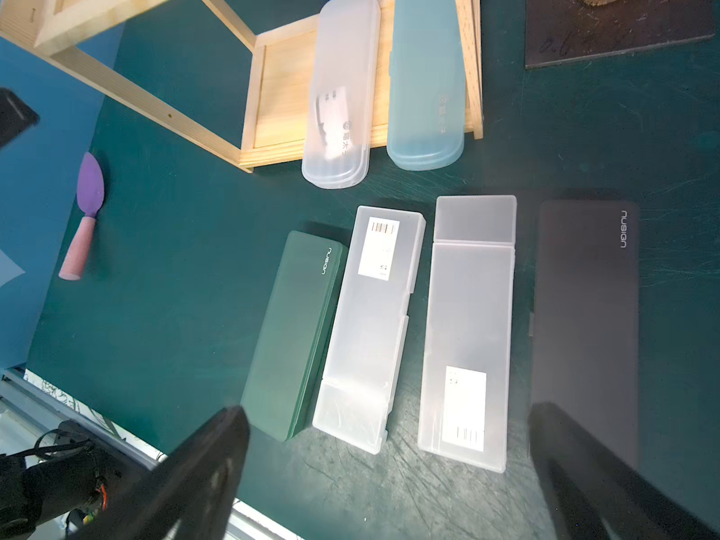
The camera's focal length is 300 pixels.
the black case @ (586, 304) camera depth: 0.227 m.
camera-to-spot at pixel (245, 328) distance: 0.388 m.
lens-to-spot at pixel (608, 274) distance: 0.222 m.
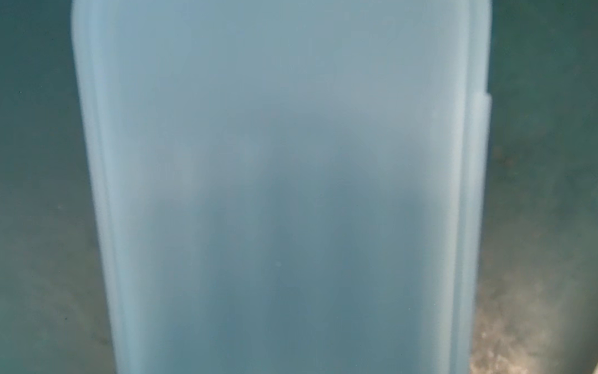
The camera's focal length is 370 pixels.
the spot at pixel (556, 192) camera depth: 0.082 m.
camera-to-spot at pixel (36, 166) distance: 0.089 m.
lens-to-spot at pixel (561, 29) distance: 0.076 m.
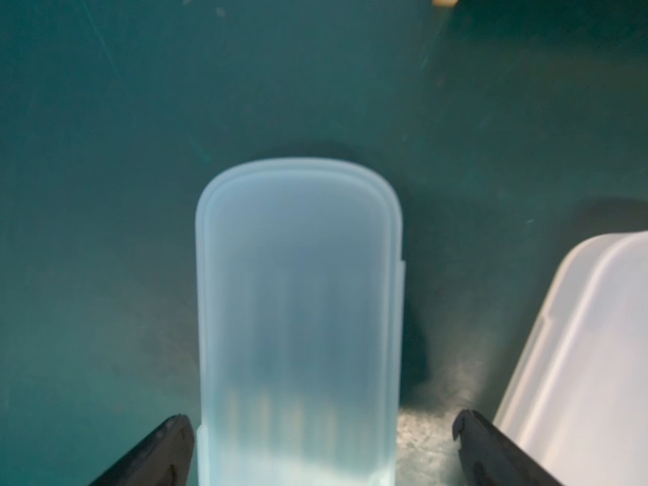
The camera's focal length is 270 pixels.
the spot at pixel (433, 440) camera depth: 0.109 m.
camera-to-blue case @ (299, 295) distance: 0.108 m.
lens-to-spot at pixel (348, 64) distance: 0.103 m.
